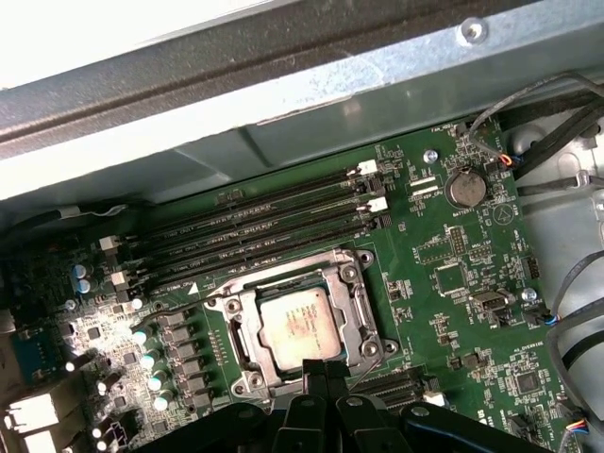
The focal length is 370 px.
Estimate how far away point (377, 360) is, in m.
0.218
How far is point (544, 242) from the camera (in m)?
0.232
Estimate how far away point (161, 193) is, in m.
0.205
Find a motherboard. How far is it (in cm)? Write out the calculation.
Location: (380, 257)
Endpoints: (25, 382), (538, 279)
Size in pixels = √((538 − 25)² + (382 − 279)²) = 523 px
Physical size ≈ 30.5 cm
Distance = focal length × physical size / size in pixels = 370 × 30.5 / 523 = 21.6 cm
